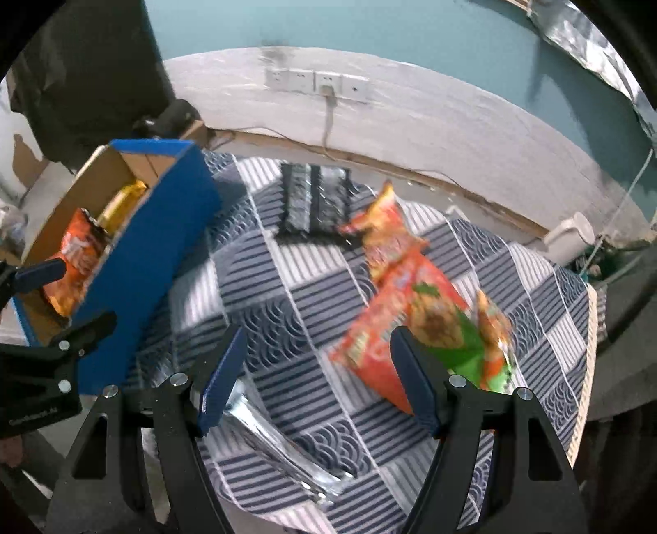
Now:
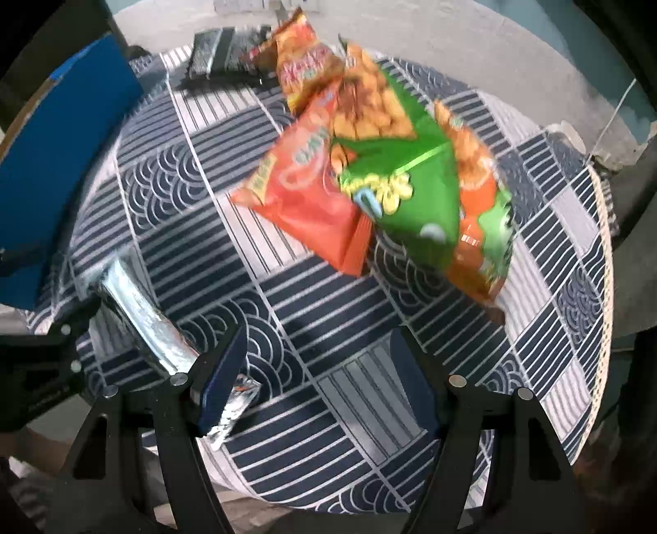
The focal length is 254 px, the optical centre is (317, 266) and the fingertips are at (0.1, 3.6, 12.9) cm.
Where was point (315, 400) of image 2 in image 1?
[378, 481]
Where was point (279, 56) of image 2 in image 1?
[373, 239]
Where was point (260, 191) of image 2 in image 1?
[357, 359]
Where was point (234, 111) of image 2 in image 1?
[326, 270]
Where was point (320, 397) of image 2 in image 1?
[381, 478]
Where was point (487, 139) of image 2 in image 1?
[508, 294]
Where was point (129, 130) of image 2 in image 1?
[228, 267]
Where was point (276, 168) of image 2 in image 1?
[368, 343]
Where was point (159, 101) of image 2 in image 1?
[252, 241]
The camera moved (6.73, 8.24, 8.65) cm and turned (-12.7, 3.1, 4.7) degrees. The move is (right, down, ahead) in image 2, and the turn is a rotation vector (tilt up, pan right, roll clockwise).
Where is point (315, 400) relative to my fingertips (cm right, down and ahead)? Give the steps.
In image 1: (378, 481)
Lens distortion: too large to triangulate
Depth by eye ≈ 14.1 cm
Right of the camera ≈ -0.2 cm
Down from the camera ≈ 8.3 cm
From the fingertips = (right, down, depth) − fingertips = (-0.2, 8.3, 14.1) − (0.1, 3.6, 12.9) = (-0.3, 4.7, 1.2) cm
Would the fingertips close on that exact spot? no
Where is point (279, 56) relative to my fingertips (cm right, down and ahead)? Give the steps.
In image 1: (373, 239)
Lens distortion: too large to triangulate
Depth by eye ≈ 15.0 cm
Right of the camera ≈ -3.0 cm
Down from the camera ≈ -16.8 cm
From the fingertips = (right, down, depth) − fingertips = (-3.0, -16.8, 15.0) − (0.1, 3.6, 12.9) = (-3.1, -20.4, 2.1) cm
Would the fingertips close on that exact spot? no
